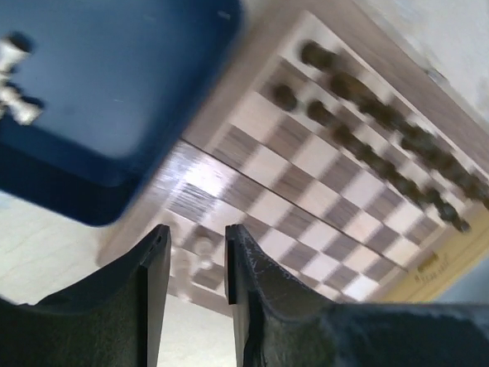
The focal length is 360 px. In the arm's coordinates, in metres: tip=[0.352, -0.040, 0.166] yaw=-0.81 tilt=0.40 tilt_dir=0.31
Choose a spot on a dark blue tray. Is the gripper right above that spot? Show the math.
Dark blue tray: at (129, 29)
Spot straight below the gripper: (179, 127)
Gap right in the image ~ -0.029 m
Gap up in the image ~ 0.065 m
Image right, in the arm's axes = (cos(yaw), sin(yaw)) = (cos(-0.81), sin(-0.81)) = (0.689, -0.724)
Image up, in the arm's axes = (-sin(yaw), cos(yaw)) = (0.724, 0.689)
Move = gap right * image right + gap up * image up = -0.029 * (0.689, -0.724) + 0.065 * (0.724, 0.689) = (0.027, 0.066) m
New position = tip + move = (0.352, -0.040) + (0.027, 0.066) = (0.379, 0.026) m
Distance to move = sqrt(0.027**2 + 0.066**2) = 0.071 m
Lined up (within 0.02 m)? 0.071 >= 0.02, so no
